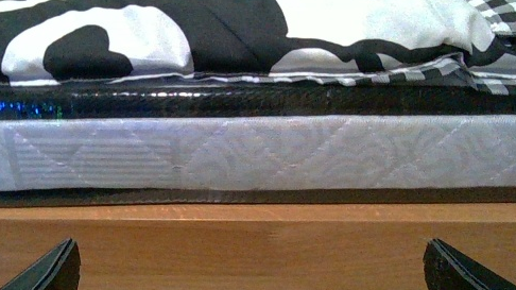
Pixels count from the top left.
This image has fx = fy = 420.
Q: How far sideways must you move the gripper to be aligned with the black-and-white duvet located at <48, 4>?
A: From here, 5.2 in to the left.
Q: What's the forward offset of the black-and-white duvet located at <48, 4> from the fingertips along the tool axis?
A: I'd say 10.0 in.
